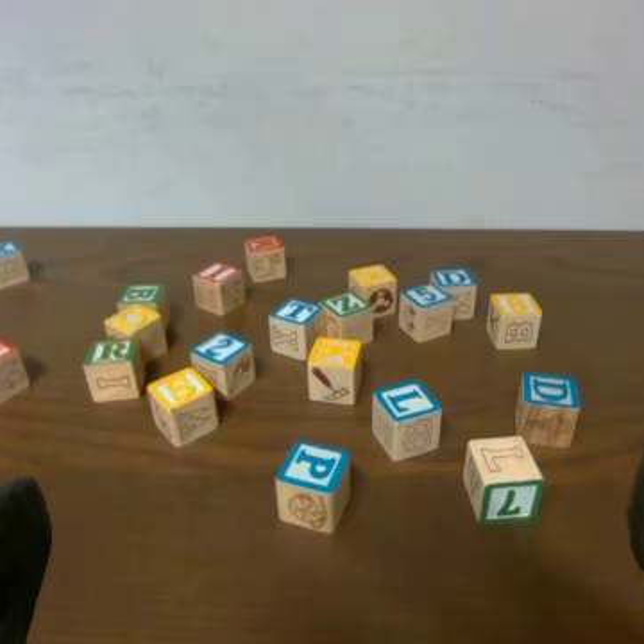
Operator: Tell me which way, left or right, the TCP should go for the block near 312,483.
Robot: Left
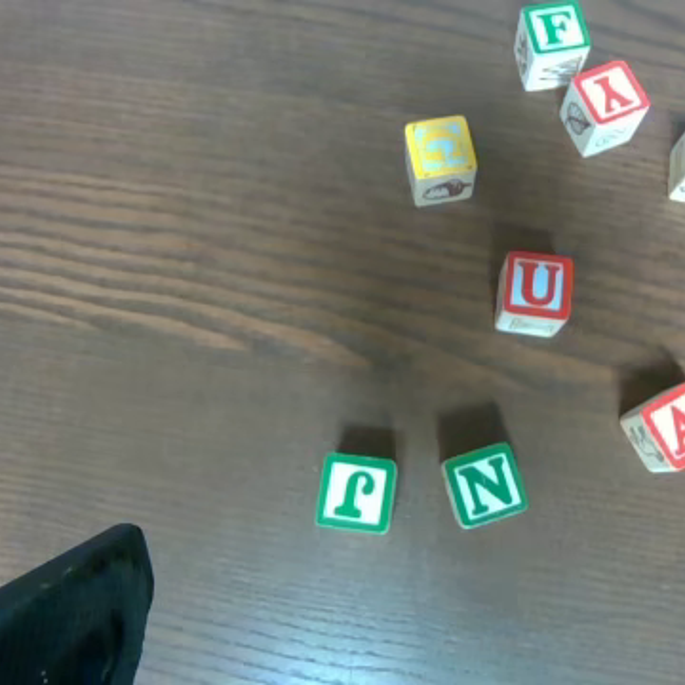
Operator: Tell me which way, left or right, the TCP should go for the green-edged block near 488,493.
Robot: Right
